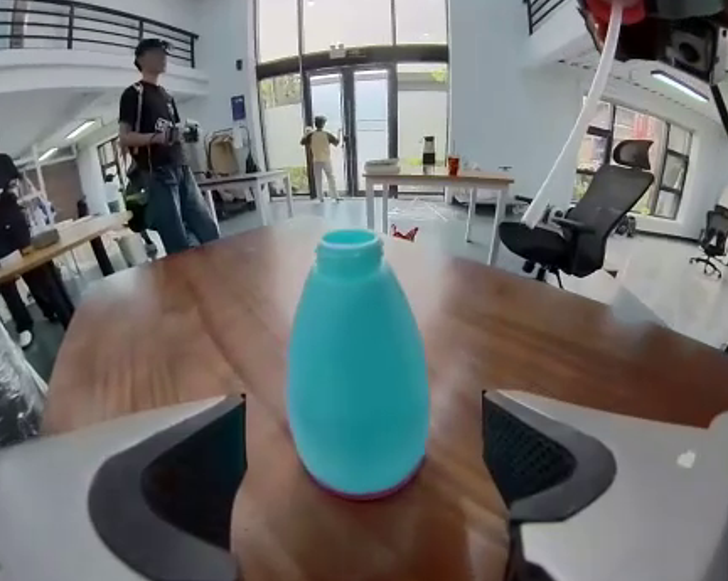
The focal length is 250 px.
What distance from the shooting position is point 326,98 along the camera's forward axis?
12.961 feet

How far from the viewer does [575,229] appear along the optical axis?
998 mm

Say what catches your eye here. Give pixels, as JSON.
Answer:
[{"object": "railed mezzanine", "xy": [0, 19]}]

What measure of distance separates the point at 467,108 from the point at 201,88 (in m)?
4.95

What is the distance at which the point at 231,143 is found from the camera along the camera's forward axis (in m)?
3.96

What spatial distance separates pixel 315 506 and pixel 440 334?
0.609ft

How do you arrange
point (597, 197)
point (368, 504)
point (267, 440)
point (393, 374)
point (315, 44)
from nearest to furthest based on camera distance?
point (393, 374)
point (368, 504)
point (267, 440)
point (597, 197)
point (315, 44)

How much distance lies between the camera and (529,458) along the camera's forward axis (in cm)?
6.6

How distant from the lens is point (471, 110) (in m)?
3.34

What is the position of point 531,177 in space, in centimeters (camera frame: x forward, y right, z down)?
(363.3, 288.2, -191.2)

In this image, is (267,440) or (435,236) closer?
(267,440)

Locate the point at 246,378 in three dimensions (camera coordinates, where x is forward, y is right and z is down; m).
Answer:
(0.211, -0.104, 0.079)

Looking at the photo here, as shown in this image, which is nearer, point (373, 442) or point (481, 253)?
point (373, 442)

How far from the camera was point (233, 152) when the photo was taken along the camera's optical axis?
403.7 centimetres

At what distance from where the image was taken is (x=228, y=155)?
160.07 inches

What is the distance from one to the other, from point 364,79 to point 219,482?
525.8 centimetres

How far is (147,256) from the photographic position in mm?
2617

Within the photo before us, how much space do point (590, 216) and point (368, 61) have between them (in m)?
4.50
